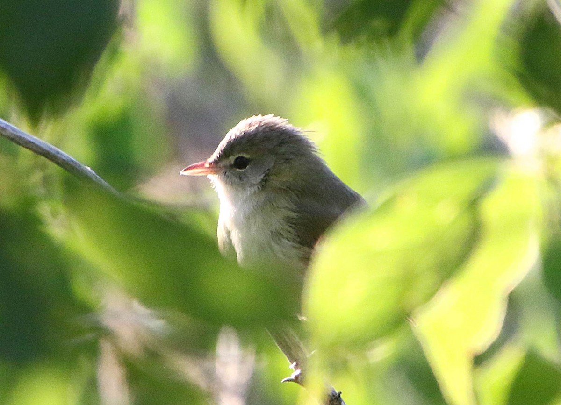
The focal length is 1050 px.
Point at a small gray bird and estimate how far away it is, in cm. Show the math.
Position in the image: (272, 193)
Edges: (237, 124), (306, 266)
Size in pixels = √((306 − 237)² + (266 − 124)²) = 158 px
Physical size ≈ 4.6 cm
Distance from the camera = focal length × physical size / size in pixels = 1050 × 4.6 / 158 = 30.6 cm
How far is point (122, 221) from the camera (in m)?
0.132
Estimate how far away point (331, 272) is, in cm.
14.0
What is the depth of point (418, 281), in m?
0.141
